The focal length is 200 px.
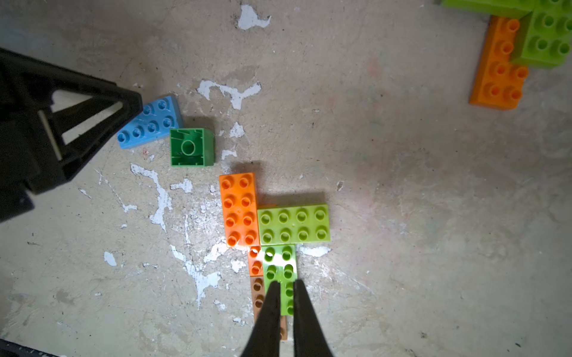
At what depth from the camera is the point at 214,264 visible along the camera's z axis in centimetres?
21.0

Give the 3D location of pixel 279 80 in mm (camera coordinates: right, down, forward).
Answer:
(-5, -86, 189)

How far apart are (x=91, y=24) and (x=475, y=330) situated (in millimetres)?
470

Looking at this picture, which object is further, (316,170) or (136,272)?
(136,272)

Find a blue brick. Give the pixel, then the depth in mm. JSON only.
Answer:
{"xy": [151, 122], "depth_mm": 189}

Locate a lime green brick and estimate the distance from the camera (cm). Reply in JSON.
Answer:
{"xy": [294, 227], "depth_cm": 18.0}

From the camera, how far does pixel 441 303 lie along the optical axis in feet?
0.641

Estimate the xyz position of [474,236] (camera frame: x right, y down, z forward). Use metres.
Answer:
(0.177, 0.051, 0.188)

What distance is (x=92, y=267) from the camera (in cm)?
22.1

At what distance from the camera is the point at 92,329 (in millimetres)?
227

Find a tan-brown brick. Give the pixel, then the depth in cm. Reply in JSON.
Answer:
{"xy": [257, 294], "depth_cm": 19.9}

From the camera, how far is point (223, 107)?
0.196 m

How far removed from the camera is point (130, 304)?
22.1 centimetres

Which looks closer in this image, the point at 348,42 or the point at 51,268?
the point at 348,42

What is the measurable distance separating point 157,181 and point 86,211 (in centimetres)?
8.8

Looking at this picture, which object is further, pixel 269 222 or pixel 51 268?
pixel 51 268

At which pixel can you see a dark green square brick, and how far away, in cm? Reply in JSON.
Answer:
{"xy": [192, 148], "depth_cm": 18.6}

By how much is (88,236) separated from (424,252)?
348 mm

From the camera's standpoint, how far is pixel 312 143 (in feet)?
0.630

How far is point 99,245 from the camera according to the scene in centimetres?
21.8

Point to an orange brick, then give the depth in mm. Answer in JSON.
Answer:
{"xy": [239, 210], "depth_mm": 183}

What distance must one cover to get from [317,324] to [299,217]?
0.111 metres
